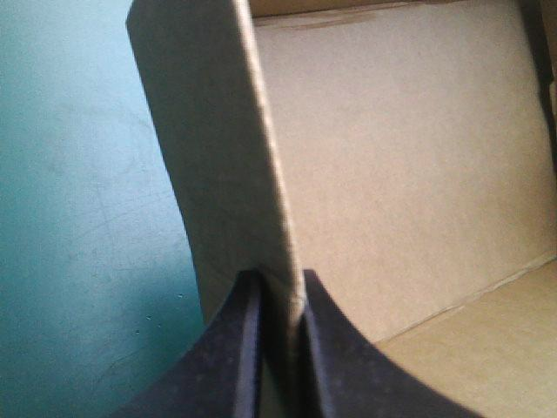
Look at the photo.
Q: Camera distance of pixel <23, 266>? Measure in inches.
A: 13.5
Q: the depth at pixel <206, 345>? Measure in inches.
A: 3.2
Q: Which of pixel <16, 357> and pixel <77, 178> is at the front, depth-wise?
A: pixel <16, 357>
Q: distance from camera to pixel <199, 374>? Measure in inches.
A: 2.8
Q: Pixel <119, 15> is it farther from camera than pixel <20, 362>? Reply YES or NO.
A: YES.
